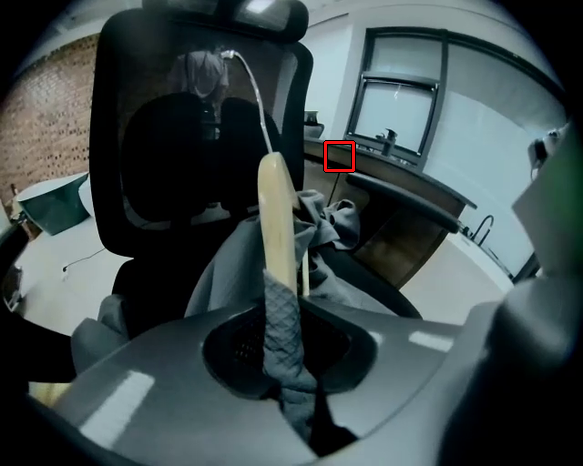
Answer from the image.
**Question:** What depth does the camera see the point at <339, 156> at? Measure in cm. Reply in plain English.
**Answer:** Maybe 42 cm.

